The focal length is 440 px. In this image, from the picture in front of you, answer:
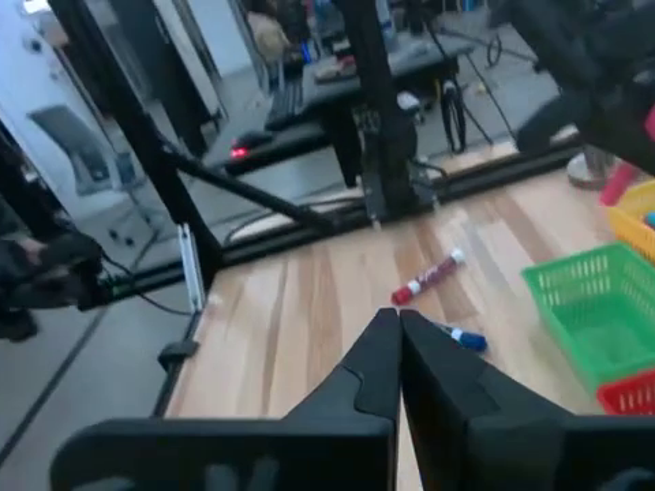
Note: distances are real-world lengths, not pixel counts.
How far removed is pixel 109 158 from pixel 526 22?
3385mm

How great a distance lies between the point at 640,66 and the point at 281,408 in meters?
0.46

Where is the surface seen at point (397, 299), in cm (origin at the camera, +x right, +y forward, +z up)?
(9.0, 56.0, -6.9)

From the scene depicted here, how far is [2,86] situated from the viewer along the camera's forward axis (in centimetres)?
338.9

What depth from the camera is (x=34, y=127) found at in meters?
3.54

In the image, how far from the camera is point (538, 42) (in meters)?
0.36

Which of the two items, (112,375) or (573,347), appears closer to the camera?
(573,347)

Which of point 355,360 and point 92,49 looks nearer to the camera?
point 355,360

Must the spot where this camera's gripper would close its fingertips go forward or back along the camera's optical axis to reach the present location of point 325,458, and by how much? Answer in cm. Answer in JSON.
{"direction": "back", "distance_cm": 7.2}

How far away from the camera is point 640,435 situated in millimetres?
34

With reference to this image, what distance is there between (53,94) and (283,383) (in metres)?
4.07

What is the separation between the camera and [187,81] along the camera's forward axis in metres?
3.86

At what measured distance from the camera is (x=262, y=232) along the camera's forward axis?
0.83 metres

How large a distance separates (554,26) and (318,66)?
116.3 centimetres

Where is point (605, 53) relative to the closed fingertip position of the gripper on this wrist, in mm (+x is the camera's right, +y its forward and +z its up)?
(204, 229, 172)

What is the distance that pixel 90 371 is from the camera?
2199 mm

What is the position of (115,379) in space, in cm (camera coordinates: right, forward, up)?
(-97.0, 207.8, -61.7)

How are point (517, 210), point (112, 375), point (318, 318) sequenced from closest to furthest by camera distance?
point (318, 318)
point (517, 210)
point (112, 375)

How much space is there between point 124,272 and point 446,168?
64.8 centimetres

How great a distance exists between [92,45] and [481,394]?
0.71 meters

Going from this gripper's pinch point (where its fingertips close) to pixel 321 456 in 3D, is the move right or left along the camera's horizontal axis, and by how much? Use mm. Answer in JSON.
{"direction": "left", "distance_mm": 18}

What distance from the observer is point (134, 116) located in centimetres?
66.5

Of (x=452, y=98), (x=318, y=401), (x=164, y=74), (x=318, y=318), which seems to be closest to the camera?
(x=318, y=401)

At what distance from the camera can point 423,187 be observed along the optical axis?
0.74 meters

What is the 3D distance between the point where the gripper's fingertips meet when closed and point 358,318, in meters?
0.47

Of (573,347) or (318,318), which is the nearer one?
(573,347)

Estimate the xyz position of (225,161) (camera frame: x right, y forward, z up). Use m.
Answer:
(-0.261, 1.162, 0.217)
